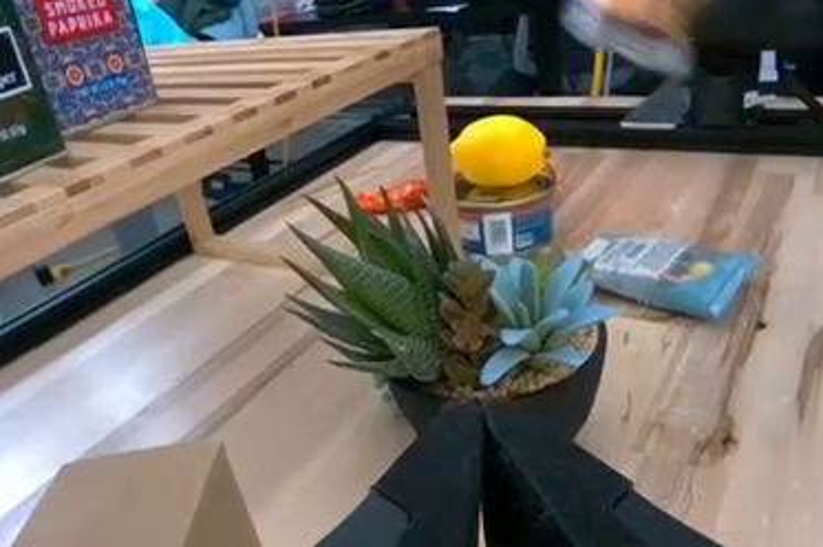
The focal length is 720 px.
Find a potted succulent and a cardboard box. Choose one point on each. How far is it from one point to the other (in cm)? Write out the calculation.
Potted succulent: pixel (473, 329), depth ≈ 27.8 cm
Cardboard box: pixel (140, 508), depth ≈ 19.2 cm
Offset across the image ≈ 10.9 cm
Depth offset = 27.8 - 19.2 = 8.6 cm
Distance = sqrt(offset across the image^2 + depth offset^2) = sqrt(10.9^2 + 8.6^2) = 13.9 cm
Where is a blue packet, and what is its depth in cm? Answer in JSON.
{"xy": [680, 276], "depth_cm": 42.4}
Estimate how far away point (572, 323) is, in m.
0.276
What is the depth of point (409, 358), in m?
0.290
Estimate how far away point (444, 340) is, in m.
0.291
